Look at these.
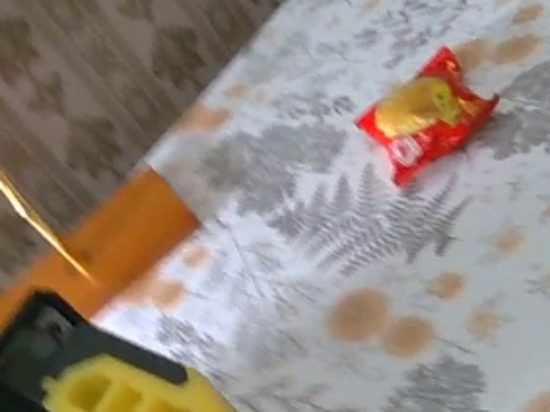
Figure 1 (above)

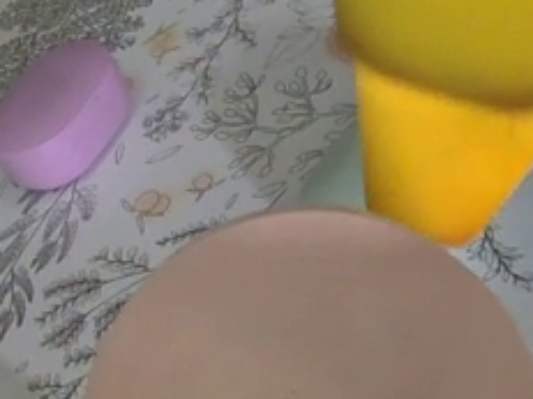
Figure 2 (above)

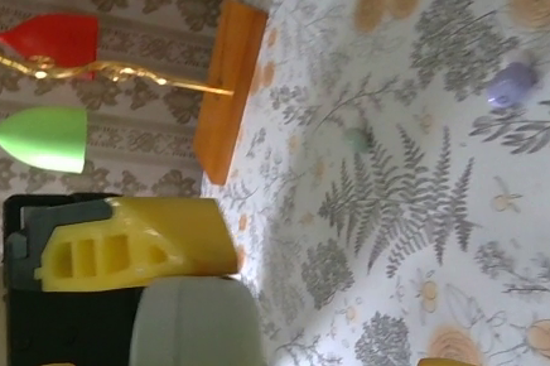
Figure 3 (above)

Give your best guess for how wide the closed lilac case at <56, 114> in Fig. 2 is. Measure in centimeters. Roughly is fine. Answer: 6
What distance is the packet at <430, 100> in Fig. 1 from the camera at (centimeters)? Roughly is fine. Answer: 53
